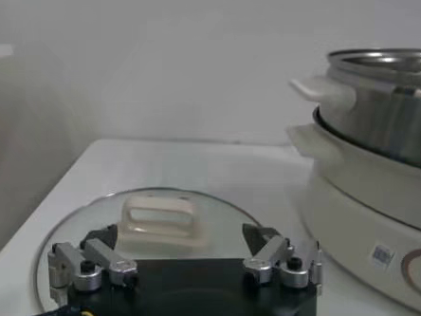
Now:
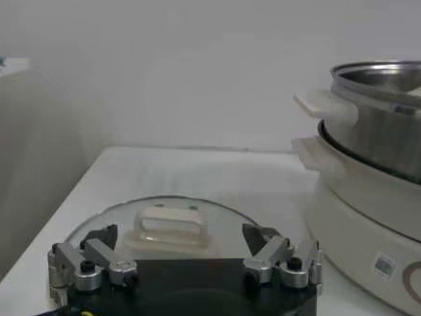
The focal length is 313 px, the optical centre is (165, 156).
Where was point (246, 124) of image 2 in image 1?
[238, 116]
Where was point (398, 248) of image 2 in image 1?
[396, 236]
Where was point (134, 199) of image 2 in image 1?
[122, 191]
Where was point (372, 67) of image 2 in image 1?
[368, 55]
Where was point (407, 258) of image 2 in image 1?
[406, 246]
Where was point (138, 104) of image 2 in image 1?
[128, 95]
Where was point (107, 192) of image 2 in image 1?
[95, 183]
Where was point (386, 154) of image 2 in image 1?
[385, 137]
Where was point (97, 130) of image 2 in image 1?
[85, 121]
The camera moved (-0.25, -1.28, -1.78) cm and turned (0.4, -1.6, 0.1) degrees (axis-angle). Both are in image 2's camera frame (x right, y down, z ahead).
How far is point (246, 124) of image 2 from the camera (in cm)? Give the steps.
Match in image 1: (238, 116)
Lens distortion: small
With the camera's turn undone = (238, 116) rotated by (-0.4, 1.6, -0.1) degrees = (247, 118)
Shift in y = 118 - 124 = -6 px, too small to triangulate
Depth ≈ 68.2 cm
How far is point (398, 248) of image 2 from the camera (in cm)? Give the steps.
Match in image 1: (396, 236)
Lens distortion: small
With the camera's turn undone = (396, 236) rotated by (-0.4, 1.6, -0.1) degrees = (410, 240)
Shift in x = 410 - 398 = 12 px
Pixels from centre = 410 - 165 = 245 px
Depth = (focal length * move right - pixels from centre * move ahead) / shift = (313 * (-0.25) - 245 * (-1.78)) / 12 = (-78.25 - (-436.1)) / 12 = 357.85 / 12 = 29.8 cm
